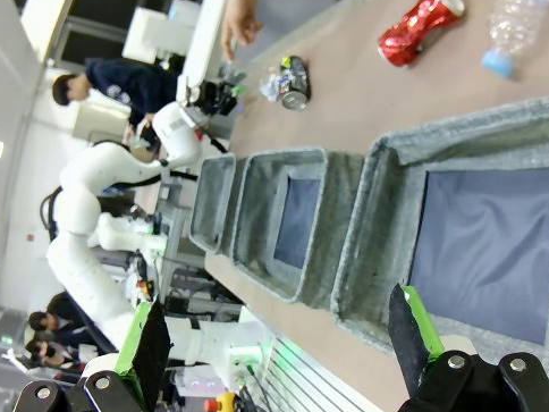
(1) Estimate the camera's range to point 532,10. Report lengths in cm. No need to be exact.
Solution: 32
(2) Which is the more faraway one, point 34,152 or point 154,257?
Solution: point 34,152
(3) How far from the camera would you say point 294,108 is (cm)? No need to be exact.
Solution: 82
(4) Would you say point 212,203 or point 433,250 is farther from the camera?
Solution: point 212,203
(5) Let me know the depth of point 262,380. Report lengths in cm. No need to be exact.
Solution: 101
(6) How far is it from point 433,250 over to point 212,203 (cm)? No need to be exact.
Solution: 78
